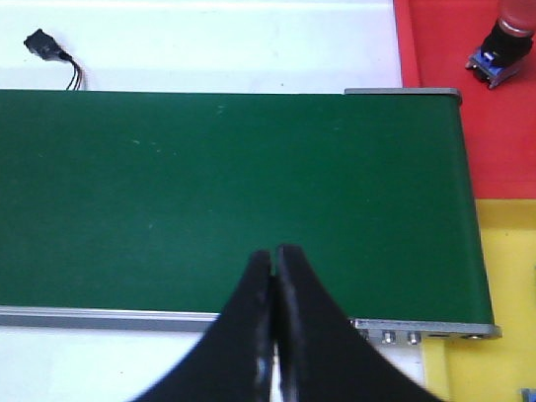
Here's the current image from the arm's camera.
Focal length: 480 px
Q: how far forward along the gripper's pointing direction is the red tray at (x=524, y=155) relative to the finger tips
A: 24.9 centimeters
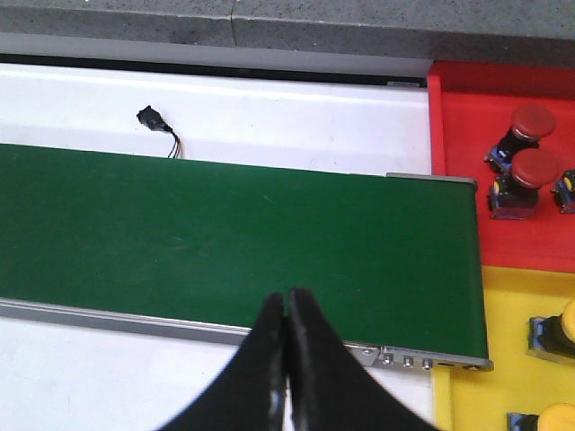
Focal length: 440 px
Q: how far forward along the gripper's pointing direction is the yellow tray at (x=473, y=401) relative to the finger tips
A: 17.8 centimeters
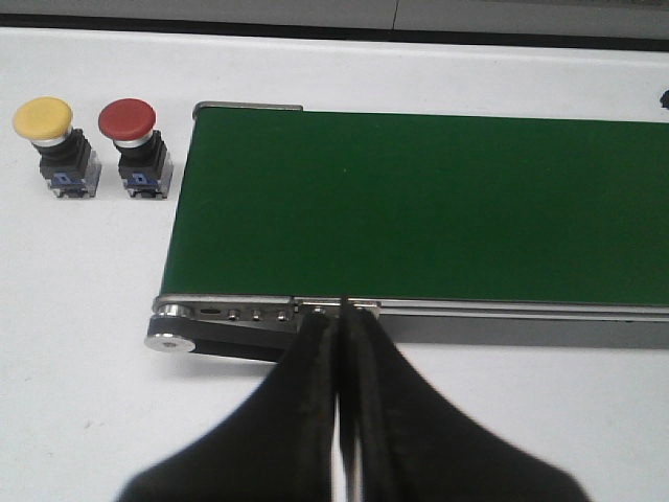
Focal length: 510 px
Q: how far forward along the gripper's pointing direction is the yellow button at (x=45, y=117) relative to the finger tips
A: 26.7 centimeters
